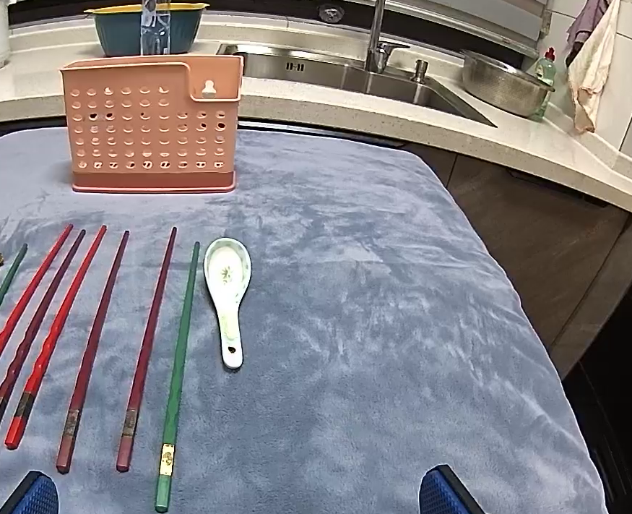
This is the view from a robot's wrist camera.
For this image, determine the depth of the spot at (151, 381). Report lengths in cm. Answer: Around 26.0 cm
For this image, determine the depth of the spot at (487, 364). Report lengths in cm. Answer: Around 32.5 cm
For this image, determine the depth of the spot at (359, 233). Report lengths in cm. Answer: Around 43.6 cm
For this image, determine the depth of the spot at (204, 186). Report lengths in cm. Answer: Around 47.6 cm
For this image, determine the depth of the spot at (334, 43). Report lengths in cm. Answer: Around 115.2 cm
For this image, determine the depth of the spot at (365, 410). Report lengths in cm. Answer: Around 26.8 cm
